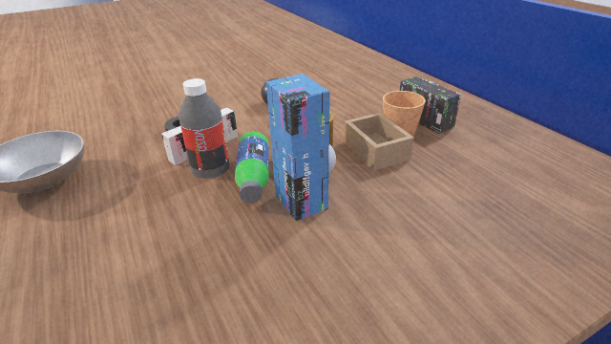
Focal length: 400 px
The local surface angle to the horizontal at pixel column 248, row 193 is 90°.
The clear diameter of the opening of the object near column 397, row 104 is 66 millimeters.
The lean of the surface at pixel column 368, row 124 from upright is 0°.
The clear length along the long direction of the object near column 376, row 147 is 81 millimeters.
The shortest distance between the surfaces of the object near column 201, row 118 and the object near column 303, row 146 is 103 millimeters.
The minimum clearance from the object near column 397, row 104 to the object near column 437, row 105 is 16 millimeters.
